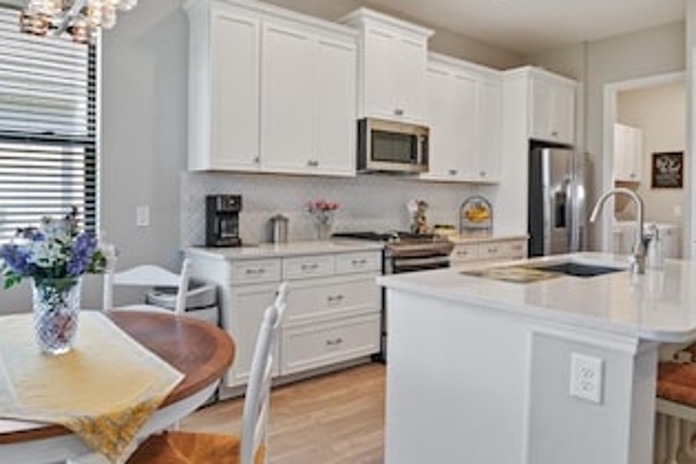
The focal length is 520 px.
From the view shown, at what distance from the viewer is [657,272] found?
247cm

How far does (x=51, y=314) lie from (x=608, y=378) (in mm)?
1626

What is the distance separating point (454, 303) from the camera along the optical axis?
1.98 m

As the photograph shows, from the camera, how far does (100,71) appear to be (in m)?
3.02

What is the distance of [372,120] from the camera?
13.5 feet

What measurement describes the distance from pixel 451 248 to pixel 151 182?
7.87ft

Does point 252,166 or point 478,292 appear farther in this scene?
point 252,166

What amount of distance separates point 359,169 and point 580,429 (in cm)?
284

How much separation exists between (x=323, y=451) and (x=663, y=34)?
16.5 ft

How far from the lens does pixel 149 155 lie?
3.27 m

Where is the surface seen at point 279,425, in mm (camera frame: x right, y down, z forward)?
(-398, 1042, 2856)

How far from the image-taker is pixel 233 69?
10.9 feet

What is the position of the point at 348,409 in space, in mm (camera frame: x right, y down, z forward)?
(-31, 1032, 3117)

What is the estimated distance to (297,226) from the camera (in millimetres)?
4111

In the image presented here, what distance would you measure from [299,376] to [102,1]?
263 centimetres

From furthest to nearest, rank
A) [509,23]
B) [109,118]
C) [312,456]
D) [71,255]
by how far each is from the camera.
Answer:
[509,23], [109,118], [312,456], [71,255]

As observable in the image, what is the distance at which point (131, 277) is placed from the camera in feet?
7.72

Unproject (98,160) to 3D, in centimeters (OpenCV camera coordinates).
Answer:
(-155, -44, 305)

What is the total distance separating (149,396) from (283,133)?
2.63 metres

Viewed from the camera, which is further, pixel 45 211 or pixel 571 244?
pixel 571 244

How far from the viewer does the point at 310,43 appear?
3.73 metres

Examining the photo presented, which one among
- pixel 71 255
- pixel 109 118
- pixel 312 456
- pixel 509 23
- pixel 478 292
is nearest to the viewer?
pixel 71 255

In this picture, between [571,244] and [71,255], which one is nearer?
[71,255]
